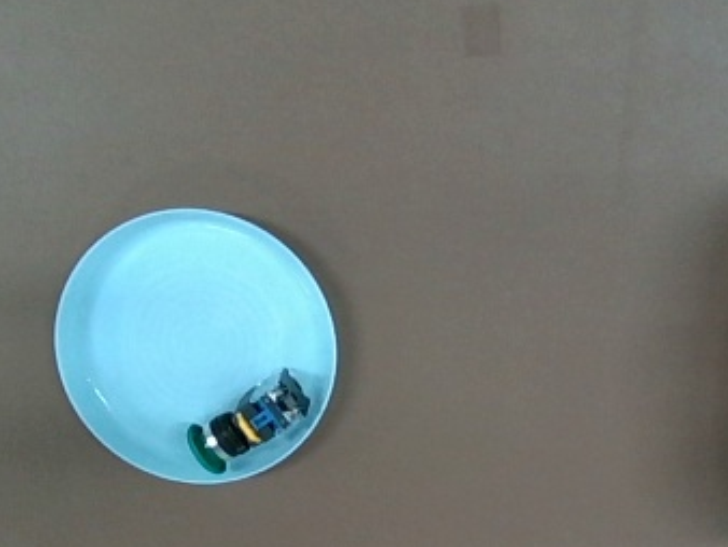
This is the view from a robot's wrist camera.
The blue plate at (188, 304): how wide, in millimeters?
184

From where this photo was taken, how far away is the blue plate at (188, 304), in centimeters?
55.6

